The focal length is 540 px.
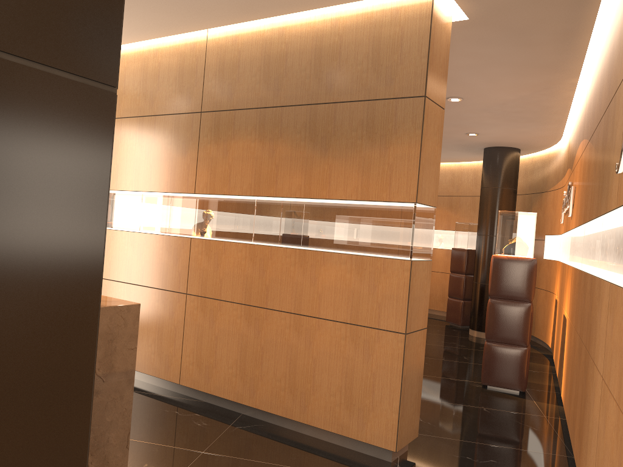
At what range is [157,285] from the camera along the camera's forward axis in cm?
514

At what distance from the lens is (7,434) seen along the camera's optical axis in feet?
2.66

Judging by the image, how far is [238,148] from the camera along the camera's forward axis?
15.3 ft

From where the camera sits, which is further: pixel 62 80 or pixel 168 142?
pixel 168 142

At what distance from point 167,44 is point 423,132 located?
2827 millimetres

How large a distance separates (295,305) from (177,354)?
4.62 feet

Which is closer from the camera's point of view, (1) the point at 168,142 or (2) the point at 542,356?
(1) the point at 168,142

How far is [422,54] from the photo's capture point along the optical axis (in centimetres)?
378

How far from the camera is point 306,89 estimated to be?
4.30 m

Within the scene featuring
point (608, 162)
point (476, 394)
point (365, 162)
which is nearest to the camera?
point (608, 162)

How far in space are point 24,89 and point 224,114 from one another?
407cm

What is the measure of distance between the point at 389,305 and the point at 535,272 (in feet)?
9.14

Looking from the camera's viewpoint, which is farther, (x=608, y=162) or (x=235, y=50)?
(x=235, y=50)

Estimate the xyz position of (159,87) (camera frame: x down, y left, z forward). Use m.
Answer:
(-1.42, 1.48, 5.24)

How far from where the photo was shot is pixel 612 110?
11.2 feet

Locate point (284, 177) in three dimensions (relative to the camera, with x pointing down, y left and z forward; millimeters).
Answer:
(-457, 220, 4385)

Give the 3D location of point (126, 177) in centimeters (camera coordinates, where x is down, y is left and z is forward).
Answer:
(-57, 187, 545)

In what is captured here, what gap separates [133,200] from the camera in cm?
538

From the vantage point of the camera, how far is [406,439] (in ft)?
12.8

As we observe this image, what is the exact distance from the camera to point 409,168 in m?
3.80

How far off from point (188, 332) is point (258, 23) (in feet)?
9.15

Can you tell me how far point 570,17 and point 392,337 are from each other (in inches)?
105

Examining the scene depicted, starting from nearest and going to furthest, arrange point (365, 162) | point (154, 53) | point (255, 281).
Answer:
point (365, 162) → point (255, 281) → point (154, 53)
